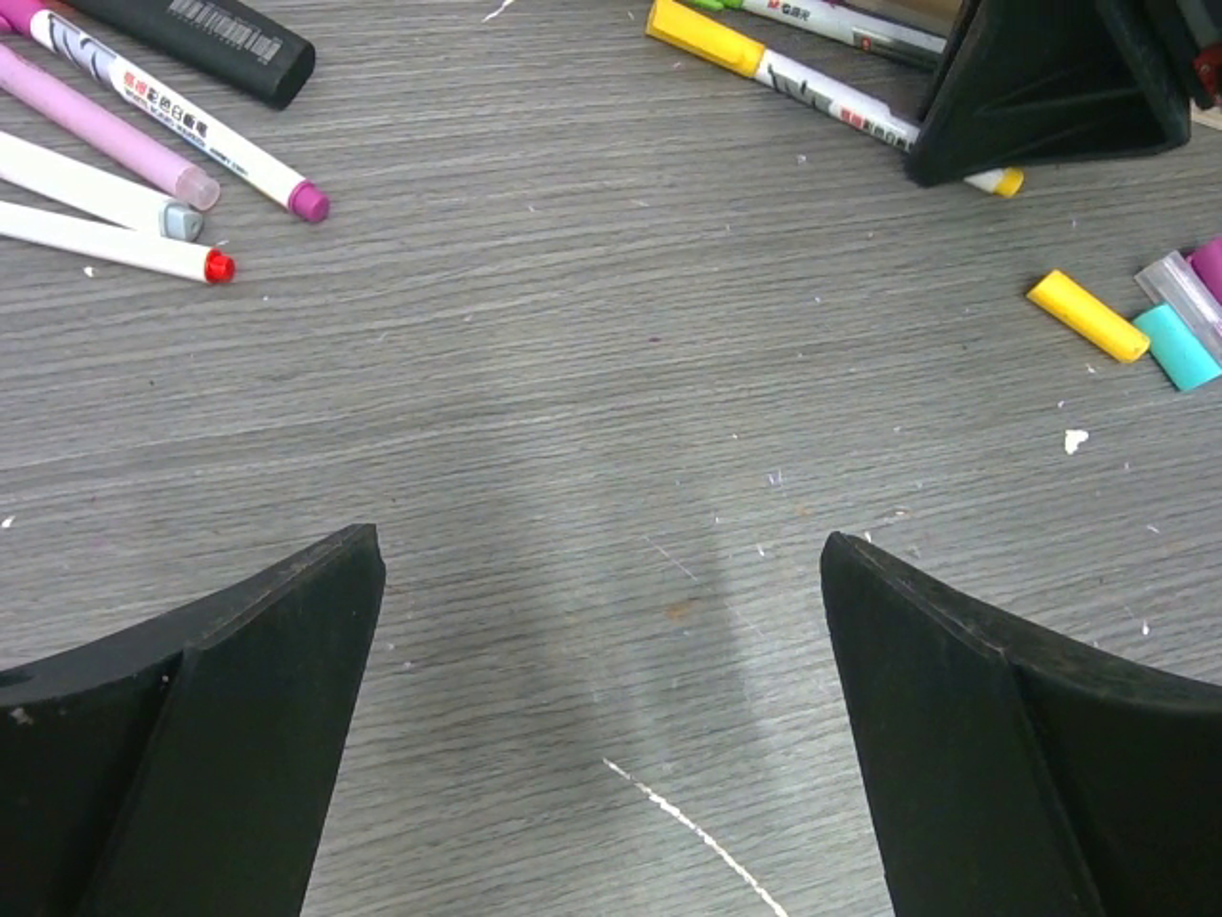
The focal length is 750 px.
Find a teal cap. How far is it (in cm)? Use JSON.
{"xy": [1180, 354], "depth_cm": 24.9}
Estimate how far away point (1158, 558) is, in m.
0.24
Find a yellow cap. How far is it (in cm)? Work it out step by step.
Pixel: (1054, 295)
Edges: (1041, 282), (1143, 353)
Size in pixels = √((1143 − 1041)² + (353 − 282)²) = 124 px
Actual size ≈ 4.1 cm
Distance from the camera = focal length × actual size ÷ size in pixels = 750 × 4.1 ÷ 124 = 24.8 cm
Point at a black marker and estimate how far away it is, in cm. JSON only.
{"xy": [226, 39], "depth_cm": 22.1}
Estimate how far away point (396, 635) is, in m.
0.20
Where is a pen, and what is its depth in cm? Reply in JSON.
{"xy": [739, 52], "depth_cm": 25.3}
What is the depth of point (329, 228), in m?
0.23
